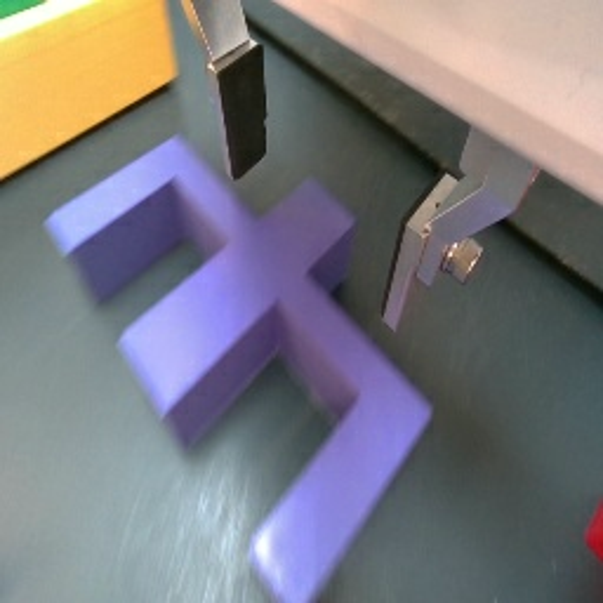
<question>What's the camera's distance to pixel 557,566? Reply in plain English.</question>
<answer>It's roughly 0.134m from the lens.</answer>
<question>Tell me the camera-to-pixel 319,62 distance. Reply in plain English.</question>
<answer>0.258m or so.</answer>
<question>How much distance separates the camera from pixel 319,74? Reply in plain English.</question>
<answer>Maybe 0.273m.</answer>
